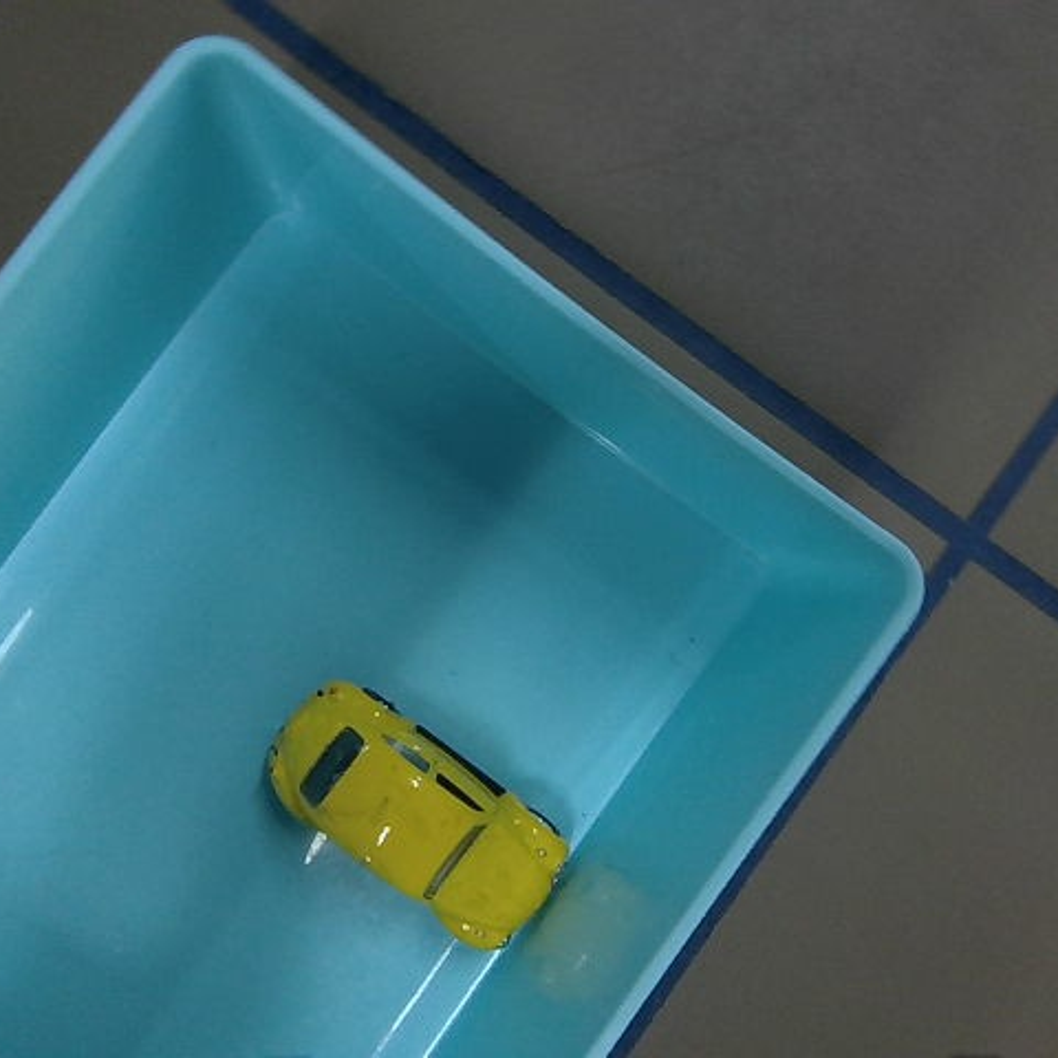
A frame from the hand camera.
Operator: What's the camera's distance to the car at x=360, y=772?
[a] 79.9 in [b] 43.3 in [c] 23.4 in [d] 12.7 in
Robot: [d]
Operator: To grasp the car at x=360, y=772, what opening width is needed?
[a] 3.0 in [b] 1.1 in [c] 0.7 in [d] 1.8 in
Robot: [d]
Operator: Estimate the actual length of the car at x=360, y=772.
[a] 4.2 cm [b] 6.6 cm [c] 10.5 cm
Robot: [c]
